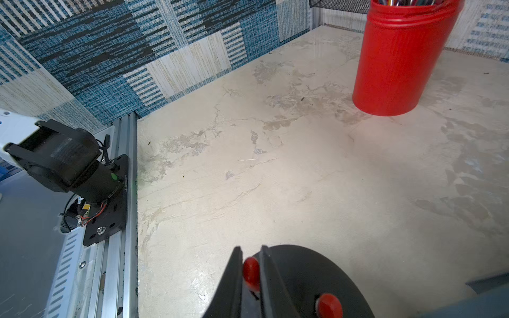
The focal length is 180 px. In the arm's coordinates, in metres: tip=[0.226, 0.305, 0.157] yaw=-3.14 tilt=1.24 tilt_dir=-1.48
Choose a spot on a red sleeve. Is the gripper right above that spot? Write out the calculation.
Red sleeve: pixel (251, 271)
Spot straight below the gripper: (252, 259)
Error right in the picture: about 0.002 m
Error up in the picture: about -0.007 m
Picture right, in the arm's axes = (cos(yaw), sin(yaw)) = (cos(-3.14), sin(-3.14)) = (-1.000, -0.002)
Picture up, in the arm's axes = (-sin(yaw), cos(yaw)) = (0.002, -1.000)
Move = error right * picture right + error up * picture up = 0.002 * (-1.000, -0.002) + (-0.007) * (0.002, -1.000) = (-0.002, 0.007) m
Goal = tip + move = (0.226, 0.305) + (-0.002, 0.007) = (0.224, 0.312) m
Length of the move = sqrt((-0.002)^2 + 0.007^2) = 0.007 m
Lined up (within 0.02 m)? 0.007 < 0.02, so yes
